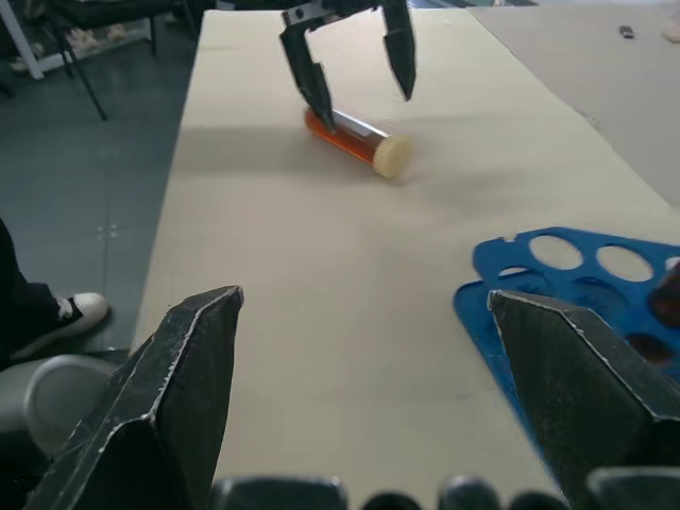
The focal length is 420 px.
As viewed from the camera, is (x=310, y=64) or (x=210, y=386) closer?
(x=210, y=386)

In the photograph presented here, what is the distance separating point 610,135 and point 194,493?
17.87 inches

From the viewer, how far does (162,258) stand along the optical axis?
0.279 m

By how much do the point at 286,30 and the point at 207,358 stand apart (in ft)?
0.874

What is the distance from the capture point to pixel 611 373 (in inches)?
2.44

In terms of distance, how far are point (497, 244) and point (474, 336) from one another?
7.3cm

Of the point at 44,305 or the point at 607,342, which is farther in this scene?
the point at 44,305

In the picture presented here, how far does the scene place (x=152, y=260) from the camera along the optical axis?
0.279 meters

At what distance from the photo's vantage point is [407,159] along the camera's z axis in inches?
13.08

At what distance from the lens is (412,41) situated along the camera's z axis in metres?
0.287

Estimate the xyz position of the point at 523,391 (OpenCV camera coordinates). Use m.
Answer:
(0.039, 0.029, 0.087)

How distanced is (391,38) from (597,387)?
27.9 centimetres

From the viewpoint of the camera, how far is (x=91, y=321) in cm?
98.7

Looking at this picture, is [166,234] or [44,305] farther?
[44,305]

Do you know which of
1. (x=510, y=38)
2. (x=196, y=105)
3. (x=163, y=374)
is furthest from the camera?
(x=510, y=38)

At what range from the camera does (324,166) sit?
1.133 ft

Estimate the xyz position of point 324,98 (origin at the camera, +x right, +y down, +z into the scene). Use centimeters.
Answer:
(-0.7, -11.0, 29.3)

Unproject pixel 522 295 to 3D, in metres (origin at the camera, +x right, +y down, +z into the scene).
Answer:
(0.041, 0.009, 0.091)

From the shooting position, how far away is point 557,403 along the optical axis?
7.5 cm

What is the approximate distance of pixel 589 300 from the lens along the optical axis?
232mm

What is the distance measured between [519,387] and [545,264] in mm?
201

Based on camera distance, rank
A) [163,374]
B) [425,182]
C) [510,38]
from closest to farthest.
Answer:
[163,374]
[425,182]
[510,38]
